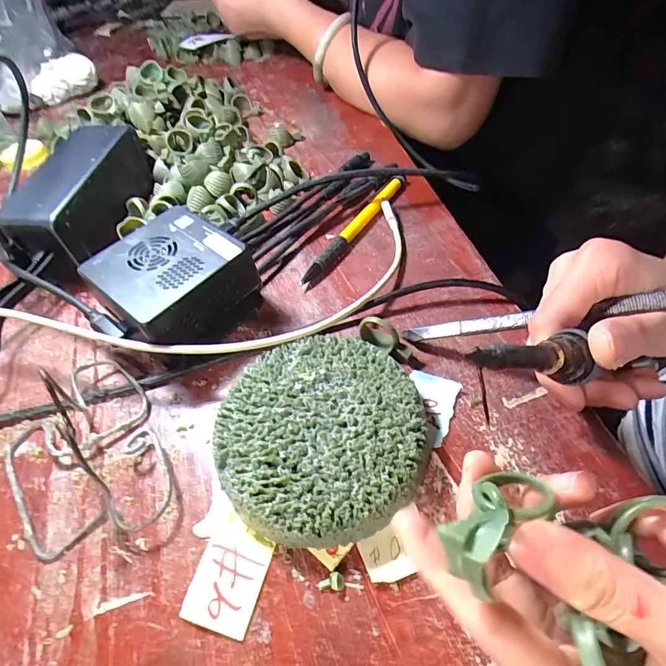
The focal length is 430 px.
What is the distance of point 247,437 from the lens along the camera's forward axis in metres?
0.206

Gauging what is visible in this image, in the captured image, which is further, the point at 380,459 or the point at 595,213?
the point at 595,213

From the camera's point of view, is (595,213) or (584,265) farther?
(595,213)

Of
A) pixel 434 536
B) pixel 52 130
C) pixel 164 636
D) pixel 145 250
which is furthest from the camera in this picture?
pixel 52 130

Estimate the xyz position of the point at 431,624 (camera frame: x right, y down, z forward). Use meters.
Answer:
(0.039, 0.117, 0.172)

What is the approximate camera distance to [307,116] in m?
0.444

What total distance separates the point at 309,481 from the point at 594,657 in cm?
11.2

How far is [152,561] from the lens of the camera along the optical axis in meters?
0.198

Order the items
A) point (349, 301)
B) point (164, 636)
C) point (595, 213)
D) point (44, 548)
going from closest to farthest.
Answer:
point (164, 636), point (44, 548), point (349, 301), point (595, 213)

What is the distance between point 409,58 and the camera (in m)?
0.390

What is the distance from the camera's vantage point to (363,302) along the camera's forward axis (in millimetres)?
265

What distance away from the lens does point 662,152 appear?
1.349 metres

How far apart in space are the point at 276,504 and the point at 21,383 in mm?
193

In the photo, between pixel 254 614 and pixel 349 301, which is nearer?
pixel 254 614

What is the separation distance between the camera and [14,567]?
202 mm

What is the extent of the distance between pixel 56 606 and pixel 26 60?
0.563 m

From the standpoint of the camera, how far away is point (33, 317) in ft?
0.812

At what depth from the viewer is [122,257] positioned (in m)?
0.257

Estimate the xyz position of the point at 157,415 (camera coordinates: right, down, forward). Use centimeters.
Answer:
(-10.0, 4.7, 24.5)

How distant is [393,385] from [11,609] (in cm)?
19.9

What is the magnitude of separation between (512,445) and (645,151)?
5.276ft

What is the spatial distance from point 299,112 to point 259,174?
13.3 centimetres

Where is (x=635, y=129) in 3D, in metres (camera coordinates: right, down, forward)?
(0.968, -0.652, 1.369)
